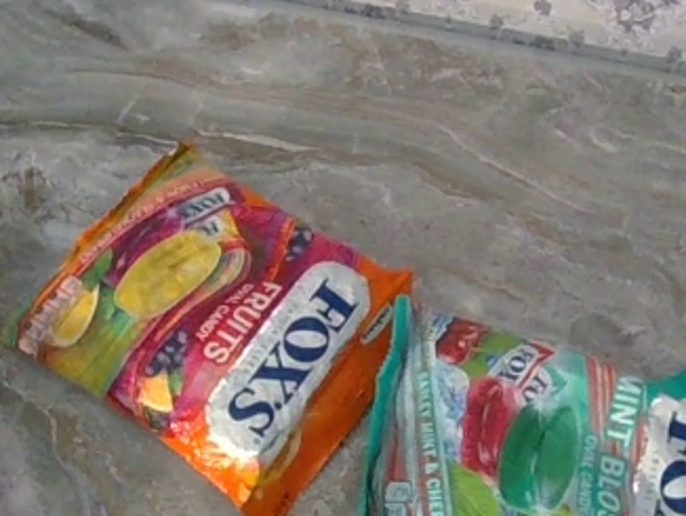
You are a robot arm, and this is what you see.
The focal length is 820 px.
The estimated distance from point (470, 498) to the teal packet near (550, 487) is 3.1 centimetres.
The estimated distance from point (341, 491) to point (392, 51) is 27.8 centimetres.
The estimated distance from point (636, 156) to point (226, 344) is 25.6 centimetres.
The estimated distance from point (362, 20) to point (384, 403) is 28.1 centimetres.
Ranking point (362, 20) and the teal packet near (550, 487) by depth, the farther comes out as point (362, 20).
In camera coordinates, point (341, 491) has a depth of 35.5 centimetres.
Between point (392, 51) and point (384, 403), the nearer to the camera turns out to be point (384, 403).
